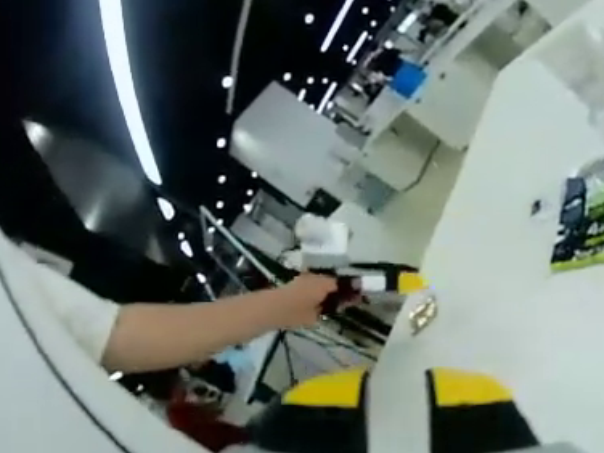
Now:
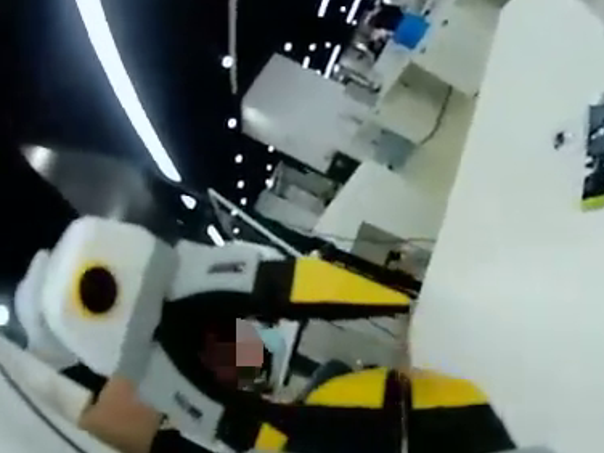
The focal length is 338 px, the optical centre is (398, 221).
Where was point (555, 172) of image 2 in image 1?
[528, 237]
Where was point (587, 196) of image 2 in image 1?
[555, 261]
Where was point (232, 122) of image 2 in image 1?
[221, 142]
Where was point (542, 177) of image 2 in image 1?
[516, 239]
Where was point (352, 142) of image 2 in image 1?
[337, 182]
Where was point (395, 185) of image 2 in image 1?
[373, 228]
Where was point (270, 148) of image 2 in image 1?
[254, 174]
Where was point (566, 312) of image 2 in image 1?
[526, 360]
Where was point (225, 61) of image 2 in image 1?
[225, 81]
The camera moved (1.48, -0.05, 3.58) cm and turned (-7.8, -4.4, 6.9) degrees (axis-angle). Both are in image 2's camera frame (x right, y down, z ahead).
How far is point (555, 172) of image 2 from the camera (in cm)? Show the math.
In image 1: (528, 237)
Lens distortion: too large to triangulate
Estimated depth ≈ 37.2 cm
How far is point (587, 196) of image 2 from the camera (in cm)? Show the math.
In image 1: (555, 261)
Lens distortion: too large to triangulate
Estimated depth ≈ 30.2 cm
